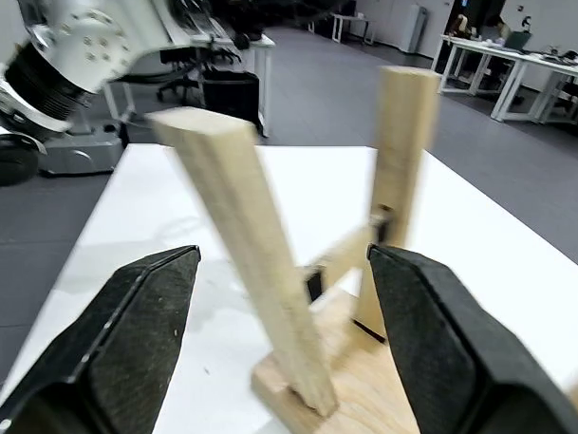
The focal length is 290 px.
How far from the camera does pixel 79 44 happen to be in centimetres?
23.6

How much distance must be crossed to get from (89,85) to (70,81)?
0.014 metres

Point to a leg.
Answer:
[255,274]

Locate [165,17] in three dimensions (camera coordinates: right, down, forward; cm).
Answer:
(-10.1, -16.3, 24.6)

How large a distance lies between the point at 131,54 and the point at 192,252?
0.796ft

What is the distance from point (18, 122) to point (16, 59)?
0.052 meters

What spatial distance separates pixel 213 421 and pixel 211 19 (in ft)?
1.089

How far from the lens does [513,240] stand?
1.488 feet

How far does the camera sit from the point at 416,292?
6.9 centimetres

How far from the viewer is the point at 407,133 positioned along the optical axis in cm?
16.9

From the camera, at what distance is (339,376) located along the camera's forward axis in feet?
0.766

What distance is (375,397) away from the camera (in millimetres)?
221

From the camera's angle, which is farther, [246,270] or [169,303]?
[246,270]

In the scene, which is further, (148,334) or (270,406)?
(270,406)

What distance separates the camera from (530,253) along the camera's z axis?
43.0 cm

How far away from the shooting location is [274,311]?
0.473ft

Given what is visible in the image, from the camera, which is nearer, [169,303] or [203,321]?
[169,303]

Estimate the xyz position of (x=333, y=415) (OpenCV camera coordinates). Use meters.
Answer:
(0.034, 0.149, 0.208)
